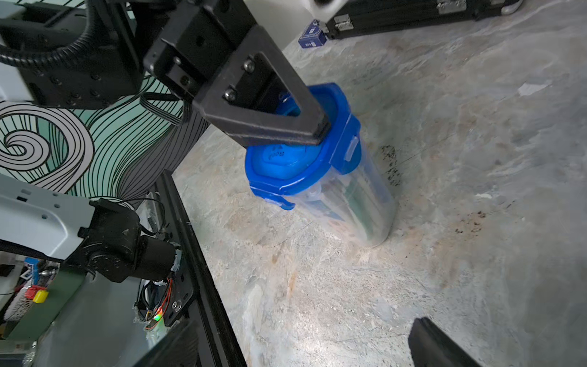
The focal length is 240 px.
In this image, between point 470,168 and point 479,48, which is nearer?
point 470,168

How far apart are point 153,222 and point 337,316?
18.89 inches

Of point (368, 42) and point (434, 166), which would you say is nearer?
point (434, 166)

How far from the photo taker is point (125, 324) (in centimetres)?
44.5

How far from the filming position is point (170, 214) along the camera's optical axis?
20.84 inches

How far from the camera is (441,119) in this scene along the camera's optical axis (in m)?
0.280

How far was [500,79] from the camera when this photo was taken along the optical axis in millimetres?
263

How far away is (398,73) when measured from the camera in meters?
0.350

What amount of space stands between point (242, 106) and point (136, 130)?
56.2cm

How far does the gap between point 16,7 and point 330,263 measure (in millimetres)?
327

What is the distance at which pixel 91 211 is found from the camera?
337mm

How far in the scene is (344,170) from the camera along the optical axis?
15.8 centimetres

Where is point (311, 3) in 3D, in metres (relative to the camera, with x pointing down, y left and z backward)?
(-0.120, -0.013, -0.179)

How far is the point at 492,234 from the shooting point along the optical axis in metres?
0.204

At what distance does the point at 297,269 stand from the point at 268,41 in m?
0.229

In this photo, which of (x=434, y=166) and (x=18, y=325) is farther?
(x=18, y=325)

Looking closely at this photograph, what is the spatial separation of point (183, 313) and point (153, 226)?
9.53 inches

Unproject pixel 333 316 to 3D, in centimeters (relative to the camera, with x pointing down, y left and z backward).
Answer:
(12.9, -4.1, -24.6)

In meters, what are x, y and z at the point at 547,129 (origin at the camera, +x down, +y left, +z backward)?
(-0.045, -0.231, -0.217)

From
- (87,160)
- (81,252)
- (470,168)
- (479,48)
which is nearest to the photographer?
(470,168)

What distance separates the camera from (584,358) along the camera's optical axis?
0.147 meters

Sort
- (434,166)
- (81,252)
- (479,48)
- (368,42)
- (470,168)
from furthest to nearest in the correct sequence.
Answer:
(368,42) → (81,252) → (479,48) → (434,166) → (470,168)

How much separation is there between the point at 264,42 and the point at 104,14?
0.402 ft
